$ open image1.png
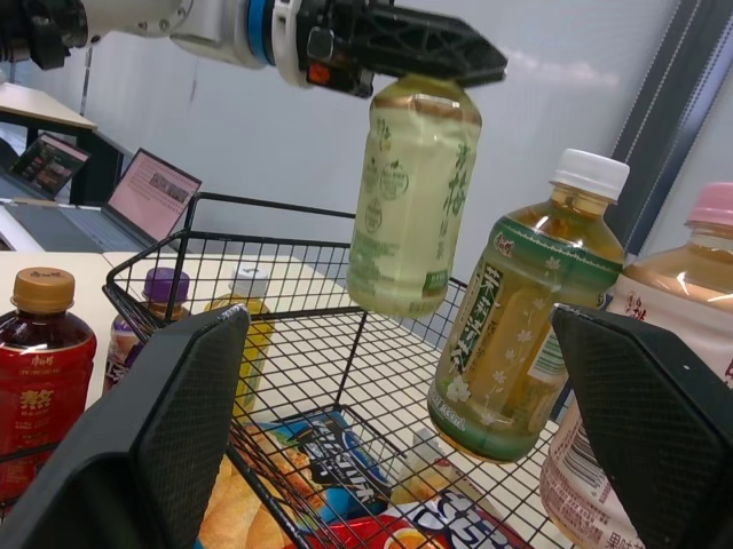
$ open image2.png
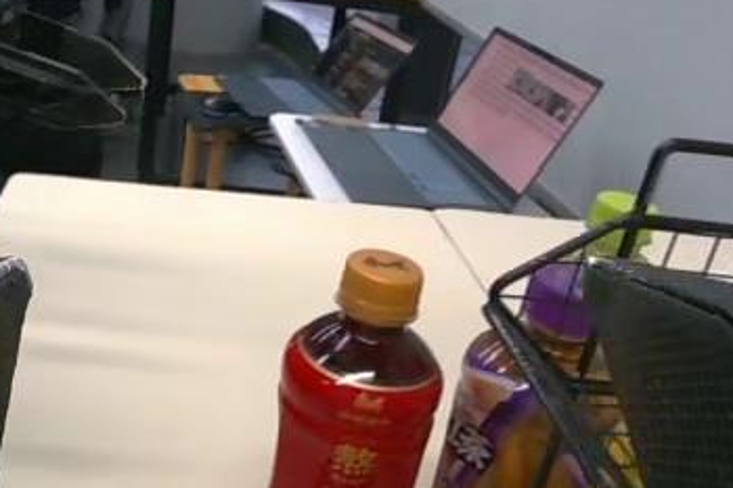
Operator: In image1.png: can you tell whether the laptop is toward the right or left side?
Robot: Left.
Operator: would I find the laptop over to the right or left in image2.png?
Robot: Right.
